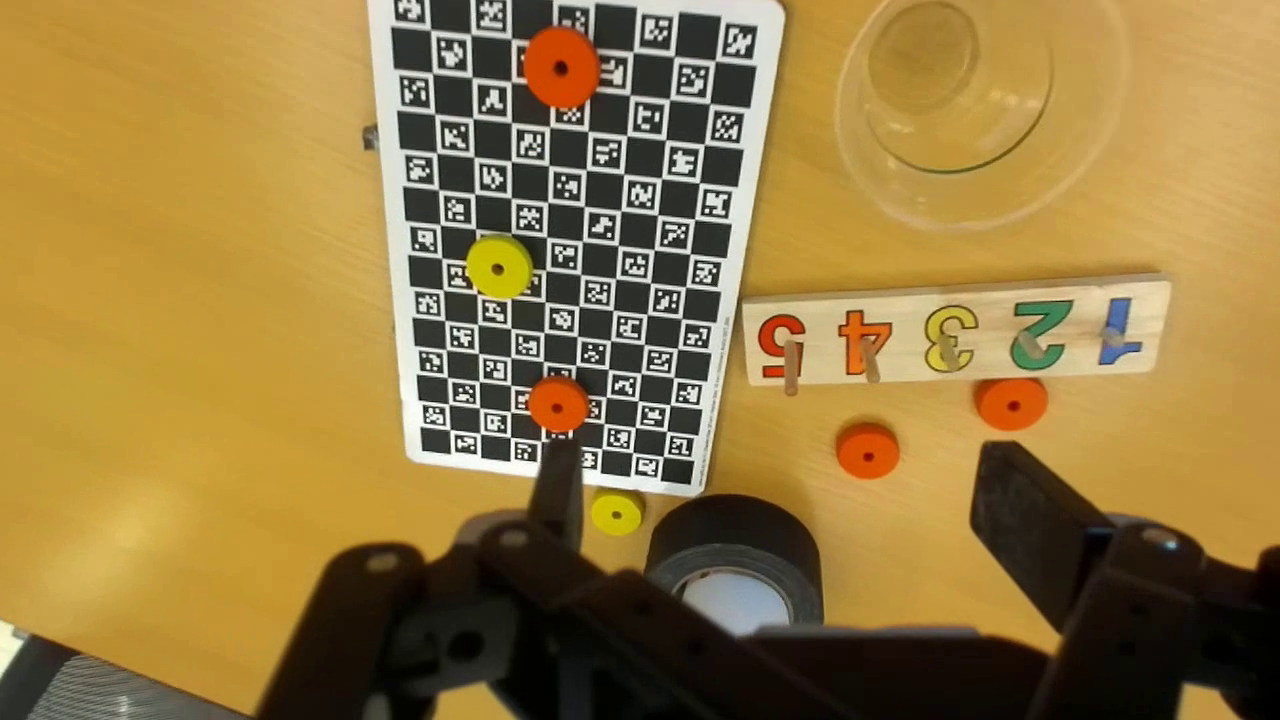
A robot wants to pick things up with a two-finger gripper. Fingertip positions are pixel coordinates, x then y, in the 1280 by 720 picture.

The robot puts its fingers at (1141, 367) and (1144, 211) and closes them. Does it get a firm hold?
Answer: No

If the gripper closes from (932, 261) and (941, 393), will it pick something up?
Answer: Yes

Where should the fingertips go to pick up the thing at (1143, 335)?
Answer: [[936, 388], [944, 266]]

